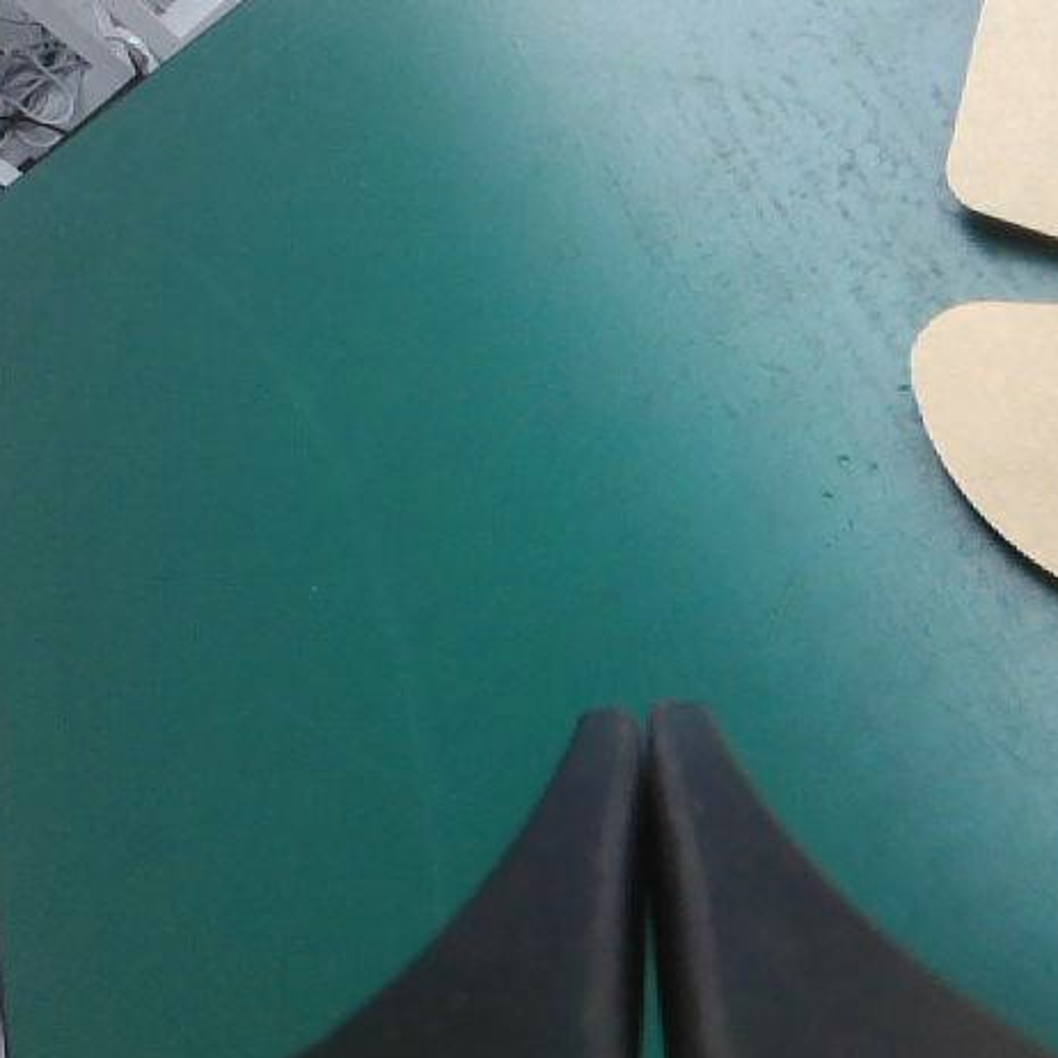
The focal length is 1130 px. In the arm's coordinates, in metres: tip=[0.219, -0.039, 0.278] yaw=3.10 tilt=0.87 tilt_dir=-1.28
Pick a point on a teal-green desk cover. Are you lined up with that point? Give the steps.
Teal-green desk cover: at (433, 367)
Going straight down, the gripper lands at: (937, 929)
Offset right in the image ~ -0.172 m
Offset up in the image ~ 0.224 m
Image right, in the arm's axes = (cos(yaw), sin(yaw)) = (cos(3.10), sin(3.10)) = (-0.999, 0.042)
Image up, in the arm's axes = (-sin(yaw), cos(yaw)) = (-0.042, -0.999)
Move = offset right * image right + offset up * image up = -0.172 * (-0.999, 0.042) + 0.224 * (-0.042, -0.999) = (0.162, -0.231) m
Goal = tip + move = (0.219, -0.039) + (0.162, -0.231) = (0.381, -0.270) m
Length of the move = sqrt(0.162**2 + (-0.231)**2) = 0.282 m
Lined up (within 0.02 m)? 0.282 >= 0.02, so no
